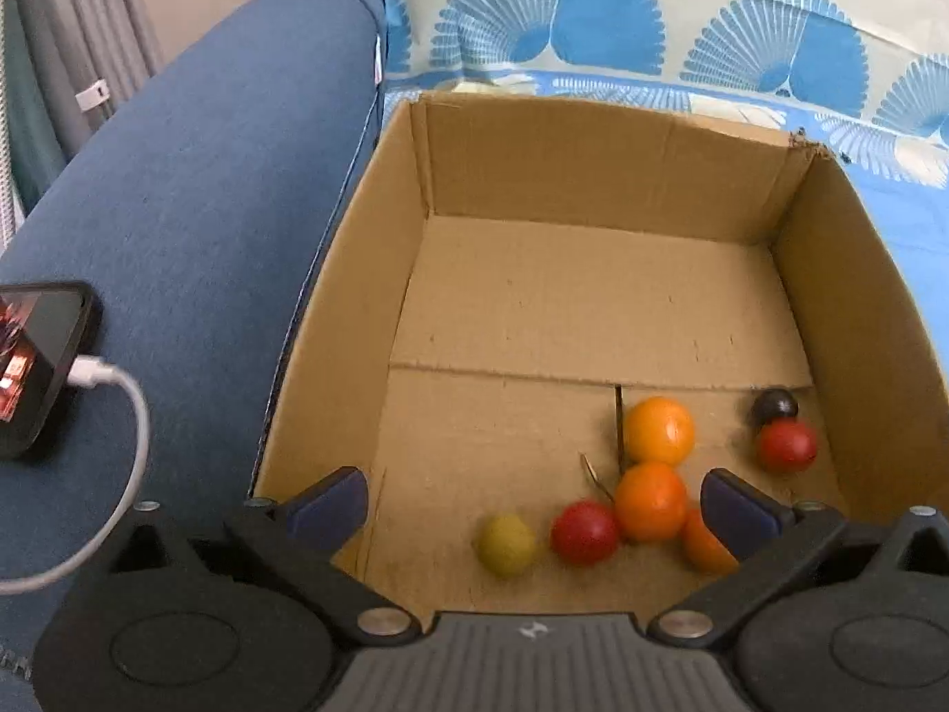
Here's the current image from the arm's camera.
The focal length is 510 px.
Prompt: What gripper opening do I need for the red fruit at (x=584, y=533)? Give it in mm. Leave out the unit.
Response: 32

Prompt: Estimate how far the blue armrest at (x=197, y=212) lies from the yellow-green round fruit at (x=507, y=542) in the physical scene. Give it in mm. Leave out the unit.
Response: 227

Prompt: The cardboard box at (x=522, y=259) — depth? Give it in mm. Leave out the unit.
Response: 347

